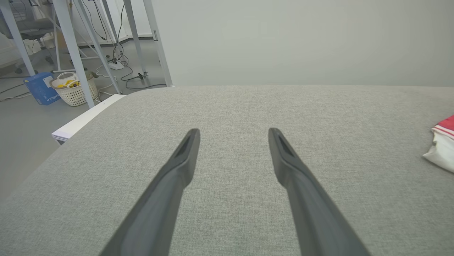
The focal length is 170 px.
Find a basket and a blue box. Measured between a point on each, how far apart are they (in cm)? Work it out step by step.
Basket: at (74, 88), depth: about 108.2 cm
Blue box: at (39, 92), depth: about 113.9 cm
Gap in the image plane: about 32.5 cm
Depth gap = 113.9 - 108.2 = 5.7 cm
Distance = sqrt(gap in the image plane^2 + depth gap^2) = sqrt(32.5^2 + 5.7^2) = 33.0 cm
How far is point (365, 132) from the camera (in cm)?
25.0
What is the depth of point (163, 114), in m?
0.33
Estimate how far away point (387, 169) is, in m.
0.20
